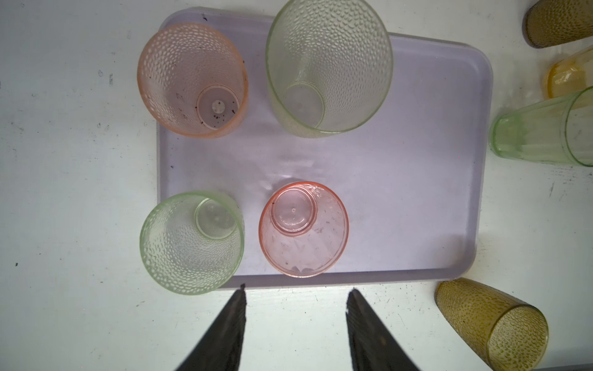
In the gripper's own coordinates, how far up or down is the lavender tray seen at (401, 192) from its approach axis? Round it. 4 cm down
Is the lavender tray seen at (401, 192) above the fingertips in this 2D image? yes
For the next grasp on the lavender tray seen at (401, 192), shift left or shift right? right
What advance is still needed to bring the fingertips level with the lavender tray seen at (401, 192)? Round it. roughly 16 cm
